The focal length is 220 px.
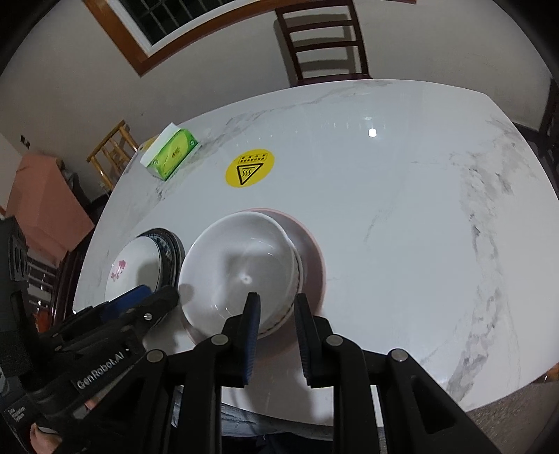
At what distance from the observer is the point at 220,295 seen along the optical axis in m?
0.17

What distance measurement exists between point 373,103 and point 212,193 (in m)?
0.39

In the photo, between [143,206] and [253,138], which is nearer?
[253,138]

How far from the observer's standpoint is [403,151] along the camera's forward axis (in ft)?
0.94

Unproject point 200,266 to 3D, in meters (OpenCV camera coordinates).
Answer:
(-0.065, 0.022, 0.176)

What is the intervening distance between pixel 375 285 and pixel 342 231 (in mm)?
81

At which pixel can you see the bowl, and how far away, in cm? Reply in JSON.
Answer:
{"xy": [238, 269], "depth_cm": 17.4}

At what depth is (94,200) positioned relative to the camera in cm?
190.4

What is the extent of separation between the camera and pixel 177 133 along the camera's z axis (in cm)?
44.3

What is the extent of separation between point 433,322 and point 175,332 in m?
0.34

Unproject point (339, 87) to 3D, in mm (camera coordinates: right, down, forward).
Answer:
(162, -394, 427)

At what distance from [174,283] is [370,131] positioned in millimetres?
416

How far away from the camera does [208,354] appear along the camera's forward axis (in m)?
0.07

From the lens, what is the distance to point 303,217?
0.29 m

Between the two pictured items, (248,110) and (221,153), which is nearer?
(221,153)

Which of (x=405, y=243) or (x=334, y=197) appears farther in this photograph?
(x=334, y=197)

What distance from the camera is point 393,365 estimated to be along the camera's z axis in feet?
0.19

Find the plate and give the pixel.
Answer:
[311, 258]

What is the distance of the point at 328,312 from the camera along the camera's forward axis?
228mm
